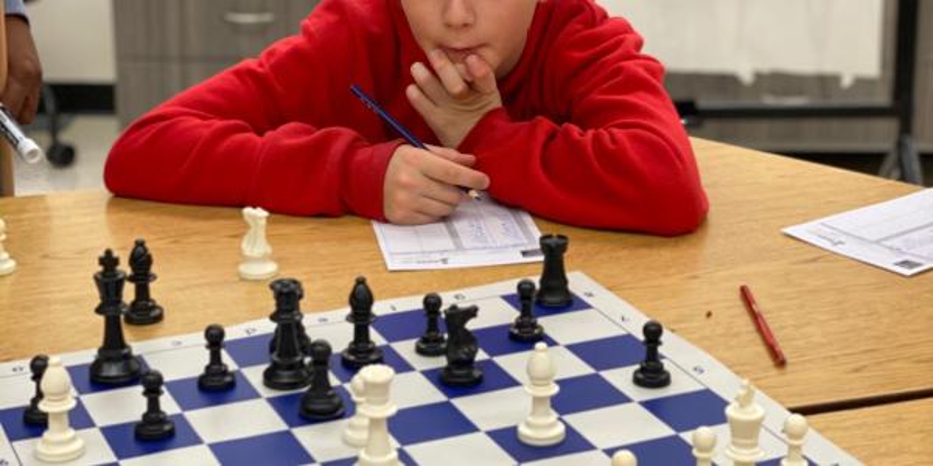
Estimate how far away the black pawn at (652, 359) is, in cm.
163.8
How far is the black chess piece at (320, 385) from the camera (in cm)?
157.9
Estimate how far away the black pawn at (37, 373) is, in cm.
157.7
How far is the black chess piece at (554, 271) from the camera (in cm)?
179.6
